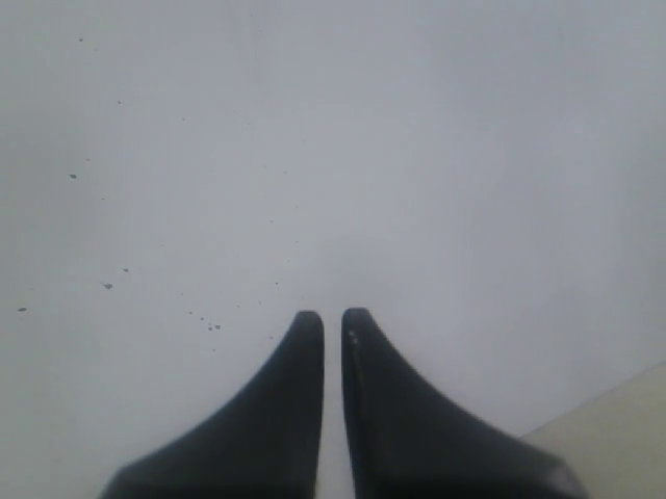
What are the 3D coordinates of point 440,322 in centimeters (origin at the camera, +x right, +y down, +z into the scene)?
(14.1, 12.4, 65.9)

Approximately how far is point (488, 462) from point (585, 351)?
0.77 metres

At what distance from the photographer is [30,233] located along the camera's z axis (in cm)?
51.4

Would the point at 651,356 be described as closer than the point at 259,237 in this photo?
No

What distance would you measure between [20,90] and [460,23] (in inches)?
19.20

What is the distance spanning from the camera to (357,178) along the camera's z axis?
60.7 centimetres

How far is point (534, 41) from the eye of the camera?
2.159ft

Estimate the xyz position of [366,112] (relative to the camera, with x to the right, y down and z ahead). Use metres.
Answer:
(0.042, -0.134, 0.603)

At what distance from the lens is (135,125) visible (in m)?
0.53

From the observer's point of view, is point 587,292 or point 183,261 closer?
point 183,261

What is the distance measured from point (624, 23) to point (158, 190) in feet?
2.12

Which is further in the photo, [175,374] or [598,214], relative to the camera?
[598,214]

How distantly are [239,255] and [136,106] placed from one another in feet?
0.62

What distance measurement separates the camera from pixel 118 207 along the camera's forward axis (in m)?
0.54

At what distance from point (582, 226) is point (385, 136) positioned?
0.32 meters

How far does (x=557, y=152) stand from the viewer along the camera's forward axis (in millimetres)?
688

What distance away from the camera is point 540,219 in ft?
2.27

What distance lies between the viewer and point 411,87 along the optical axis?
616mm

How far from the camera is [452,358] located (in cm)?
67.0

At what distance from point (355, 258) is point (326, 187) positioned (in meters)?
0.09

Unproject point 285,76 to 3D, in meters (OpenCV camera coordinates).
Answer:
(-0.051, -0.167, 0.571)
